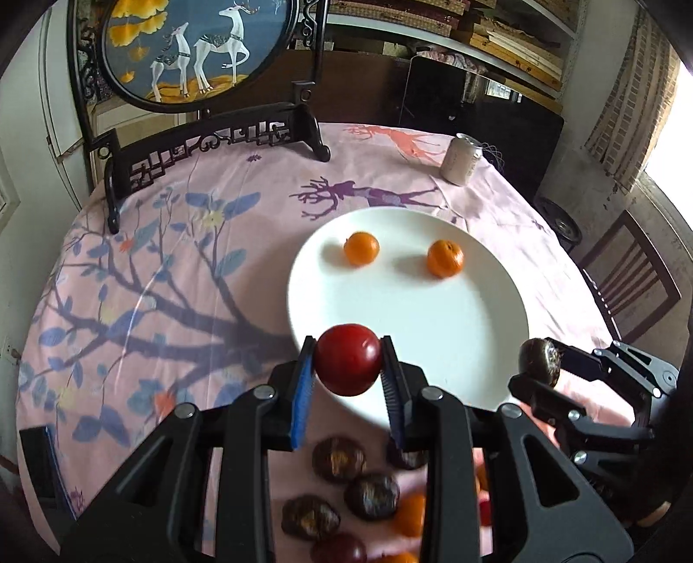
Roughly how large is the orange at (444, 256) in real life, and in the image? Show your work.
Physical size ~ 4.1 cm
Opposite edges: (442, 277), (447, 240)
Size in the image = sqrt((447 - 442)**2 + (277 - 240)**2) = 37 px
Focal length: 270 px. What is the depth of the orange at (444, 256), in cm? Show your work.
Distance = focal length * physical size / size in the image = 270 * 4.1 / 37 = 29.9 cm
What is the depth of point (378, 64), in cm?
82.4
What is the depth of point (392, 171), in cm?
43.9
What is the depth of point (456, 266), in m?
0.276
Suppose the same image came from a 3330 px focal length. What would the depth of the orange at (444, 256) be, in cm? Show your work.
Distance = focal length * physical size / size in the image = 3330 * 4.1 / 37 = 369.0 cm
